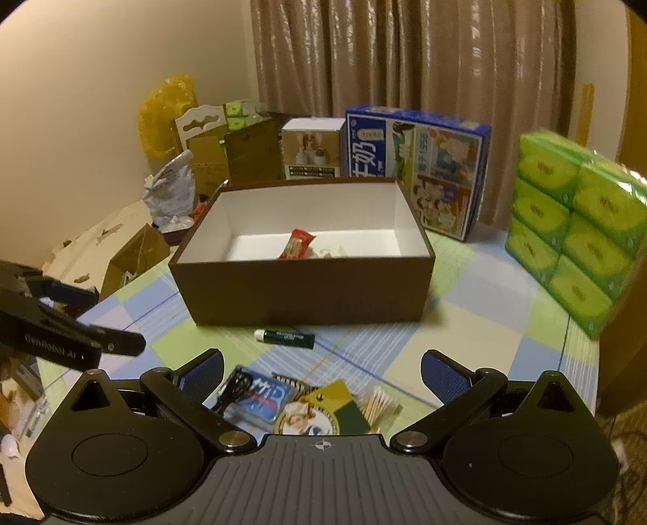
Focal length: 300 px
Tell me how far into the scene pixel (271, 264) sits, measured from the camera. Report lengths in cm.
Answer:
35.4 cm
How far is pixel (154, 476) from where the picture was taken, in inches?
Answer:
1.6 in
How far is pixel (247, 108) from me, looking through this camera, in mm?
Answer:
1335 mm
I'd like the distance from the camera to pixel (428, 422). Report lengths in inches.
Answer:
2.5 in
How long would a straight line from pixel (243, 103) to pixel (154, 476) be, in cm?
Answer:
161.5 cm
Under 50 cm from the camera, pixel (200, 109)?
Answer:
No
